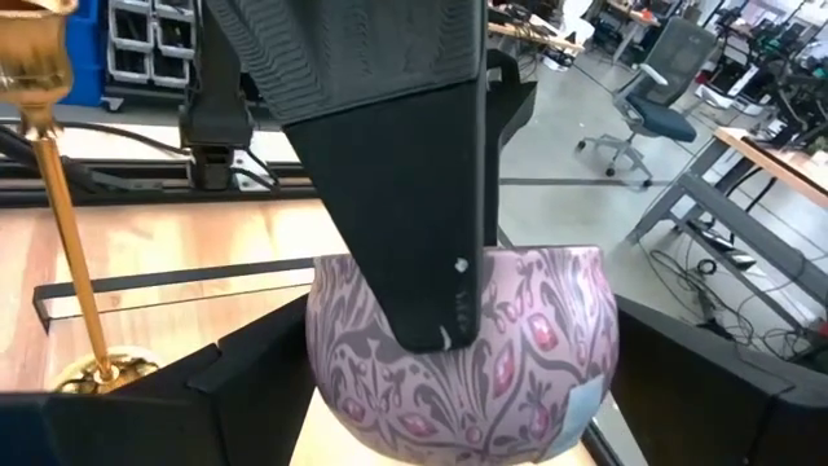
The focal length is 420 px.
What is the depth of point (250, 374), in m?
0.07
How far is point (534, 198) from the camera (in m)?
2.79
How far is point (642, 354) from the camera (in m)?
0.08
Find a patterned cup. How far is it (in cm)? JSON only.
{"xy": [493, 403], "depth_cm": 6.9}
